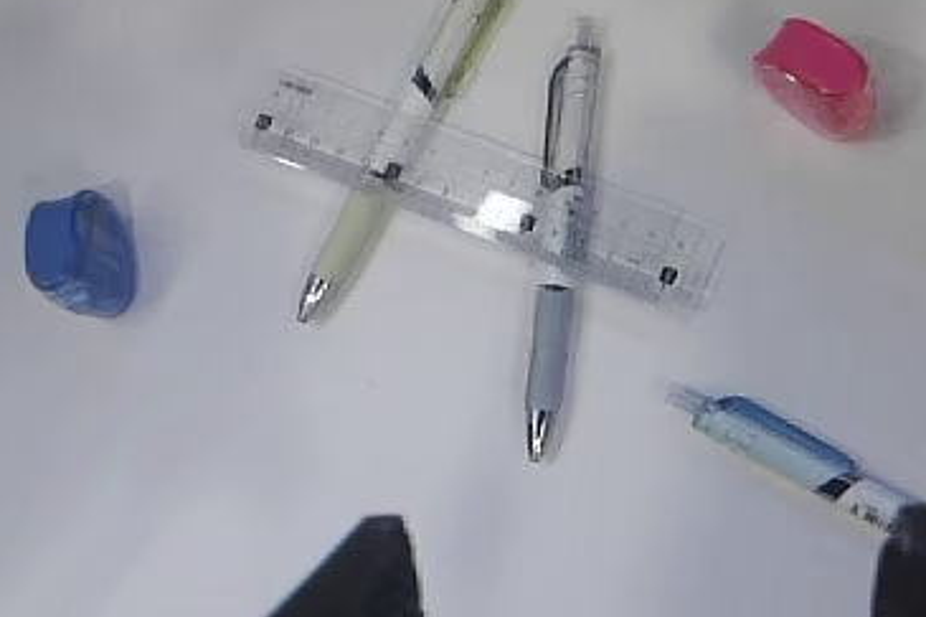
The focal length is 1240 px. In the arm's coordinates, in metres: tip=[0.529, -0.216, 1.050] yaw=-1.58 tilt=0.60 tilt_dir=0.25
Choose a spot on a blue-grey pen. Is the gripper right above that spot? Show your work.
Blue-grey pen: pixel (749, 427)
Spot straight below the gripper: (773, 498)
Offset right in the image ≈ -0.007 m
Offset up in the image ≈ 0.021 m
Image right, in the arm's axes = (cos(yaw), sin(yaw)) = (cos(-1.58), sin(-1.58)) = (-0.009, -1.000)
Image up, in the arm's axes = (-sin(yaw), cos(yaw)) = (1.000, -0.009)
Move = offset right × image right + offset up × image up = -0.007 × (-0.009, -1.000) + 0.021 × (1.000, -0.009) = (0.021, 0.007) m
Goal = tip + move = (0.529, -0.216) + (0.021, 0.007) = (0.550, -0.209) m
Length of the move = √(0.021² + 0.007²) = 0.022 m
Lined up (within 0.02 m)? 0.022 ≥ 0.02, so no
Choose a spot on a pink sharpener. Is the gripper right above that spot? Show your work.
Pink sharpener: pixel (810, 67)
Spot straight below the gripper: (773, 498)
Offset right in the image ≈ 0.015 m
Offset up in the image ≈ 0.128 m
Image right, in the arm's axes = (cos(yaw), sin(yaw)) = (cos(-1.58), sin(-1.58)) = (-0.009, -1.000)
Image up, in the arm's axes = (-sin(yaw), cos(yaw)) = (1.000, -0.009)
Move = offset right × image right + offset up × image up = 0.015 × (-0.009, -1.000) + 0.128 × (1.000, -0.009) = (0.128, -0.016) m
Goal = tip + move = (0.529, -0.216) + (0.128, -0.016) = (0.657, -0.232) m
Length of the move = √(0.128² + (-0.016)²) = 0.129 m
Lined up (within 0.02 m)? 0.129 ≥ 0.02, so no
